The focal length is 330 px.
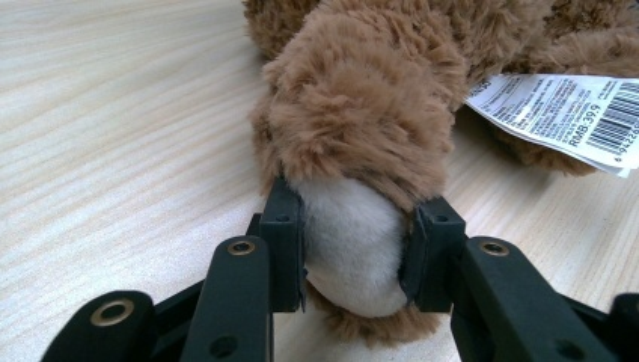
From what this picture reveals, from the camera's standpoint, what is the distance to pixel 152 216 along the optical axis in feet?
0.389

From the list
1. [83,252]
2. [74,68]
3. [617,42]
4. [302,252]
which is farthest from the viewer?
[74,68]

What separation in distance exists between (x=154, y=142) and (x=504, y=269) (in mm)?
134

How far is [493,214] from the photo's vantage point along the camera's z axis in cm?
14.8

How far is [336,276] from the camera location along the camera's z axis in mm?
81

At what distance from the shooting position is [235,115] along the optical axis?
15.7 cm

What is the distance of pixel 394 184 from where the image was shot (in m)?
0.080

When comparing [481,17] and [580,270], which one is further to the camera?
[580,270]

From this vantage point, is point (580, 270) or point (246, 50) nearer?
point (580, 270)

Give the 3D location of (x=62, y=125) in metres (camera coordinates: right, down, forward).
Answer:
(-0.107, -0.023, 0.135)

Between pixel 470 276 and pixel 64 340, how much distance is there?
69mm

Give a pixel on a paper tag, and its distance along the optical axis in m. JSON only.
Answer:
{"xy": [558, 113], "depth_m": 0.125}

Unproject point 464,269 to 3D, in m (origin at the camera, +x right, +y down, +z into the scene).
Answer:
(0.030, 0.018, 0.066)

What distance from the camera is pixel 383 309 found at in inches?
3.26

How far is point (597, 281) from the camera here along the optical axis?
0.446 ft

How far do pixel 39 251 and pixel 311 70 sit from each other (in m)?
0.104

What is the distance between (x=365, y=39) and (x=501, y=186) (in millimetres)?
113

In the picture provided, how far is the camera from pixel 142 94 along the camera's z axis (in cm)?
15.4
